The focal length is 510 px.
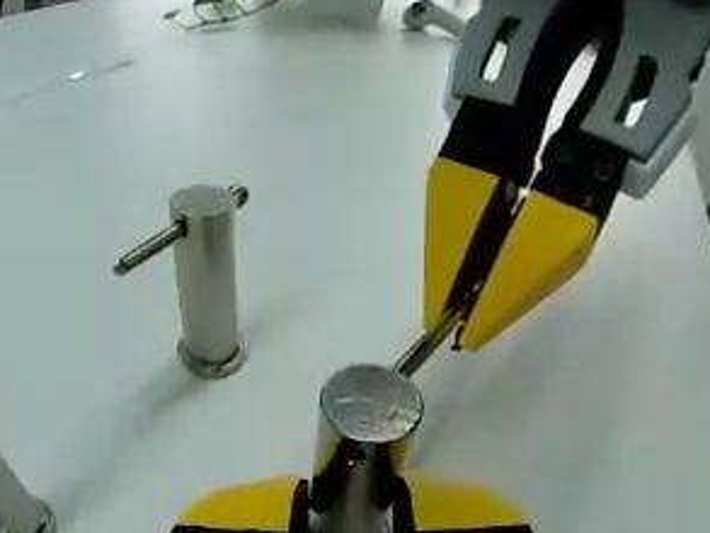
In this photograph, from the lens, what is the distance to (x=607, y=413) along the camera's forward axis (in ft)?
0.594

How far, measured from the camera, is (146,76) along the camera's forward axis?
0.447 m

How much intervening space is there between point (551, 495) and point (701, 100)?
236.9 centimetres

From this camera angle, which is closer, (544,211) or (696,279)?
(544,211)

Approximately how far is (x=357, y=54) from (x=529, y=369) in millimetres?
510

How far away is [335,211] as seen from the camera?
0.910 feet

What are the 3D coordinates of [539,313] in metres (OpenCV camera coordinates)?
(0.085, 0.022, 0.227)

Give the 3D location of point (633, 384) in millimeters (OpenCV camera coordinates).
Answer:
(121, 51, 195)

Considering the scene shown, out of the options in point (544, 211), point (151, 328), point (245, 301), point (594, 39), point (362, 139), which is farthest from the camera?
point (362, 139)

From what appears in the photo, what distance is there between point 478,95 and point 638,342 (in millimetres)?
152

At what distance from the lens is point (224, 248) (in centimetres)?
15.0

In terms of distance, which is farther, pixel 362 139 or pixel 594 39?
pixel 362 139

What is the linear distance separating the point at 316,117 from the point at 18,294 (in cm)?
26.7

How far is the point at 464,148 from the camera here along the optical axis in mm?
141

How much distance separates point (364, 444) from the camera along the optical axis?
0.304ft

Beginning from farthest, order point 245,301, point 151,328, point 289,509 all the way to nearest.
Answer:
point 245,301 → point 151,328 → point 289,509

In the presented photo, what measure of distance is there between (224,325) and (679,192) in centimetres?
41.6

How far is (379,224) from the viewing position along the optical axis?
0.272 meters

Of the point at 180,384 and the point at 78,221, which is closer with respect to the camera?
the point at 180,384

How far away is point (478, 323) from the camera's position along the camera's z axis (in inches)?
5.17

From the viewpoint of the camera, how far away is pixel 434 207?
0.464ft

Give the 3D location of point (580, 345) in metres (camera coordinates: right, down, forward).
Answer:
(0.101, 0.035, 0.213)

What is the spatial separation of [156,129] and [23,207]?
12.7 centimetres
